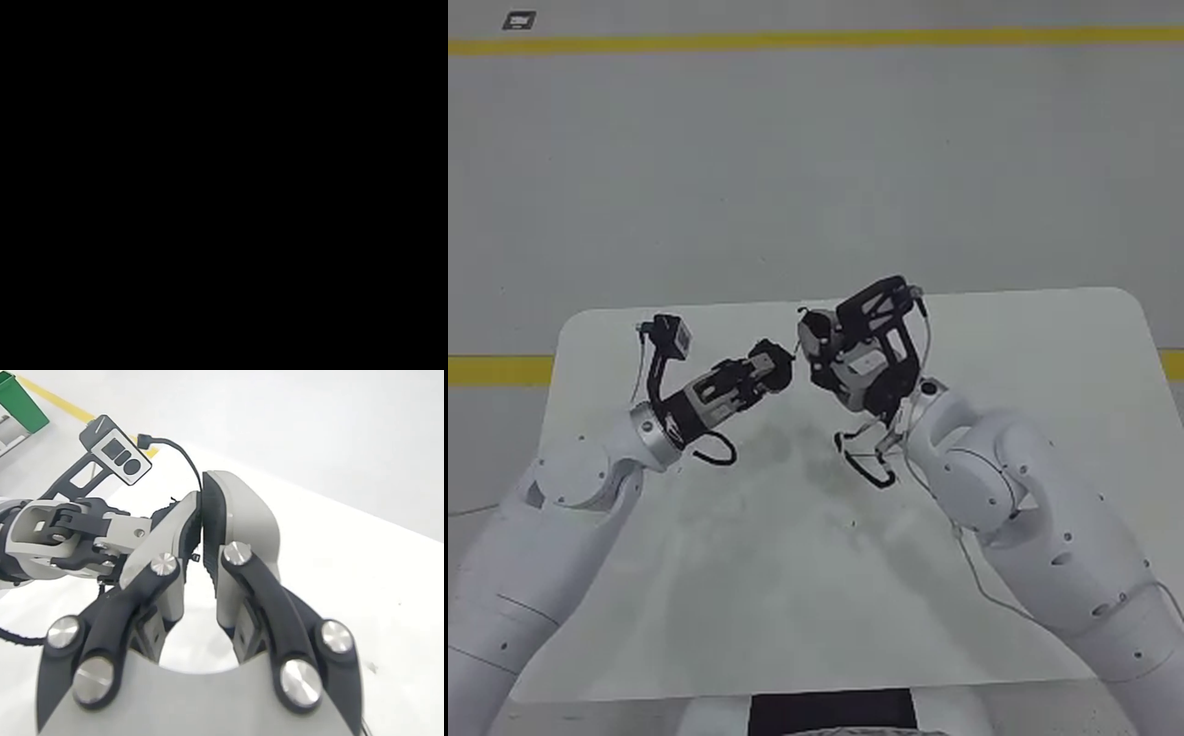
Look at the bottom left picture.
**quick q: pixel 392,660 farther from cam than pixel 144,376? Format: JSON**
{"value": false}

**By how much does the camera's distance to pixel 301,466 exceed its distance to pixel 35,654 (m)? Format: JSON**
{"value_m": 0.9}

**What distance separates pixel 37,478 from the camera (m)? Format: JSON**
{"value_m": 1.8}

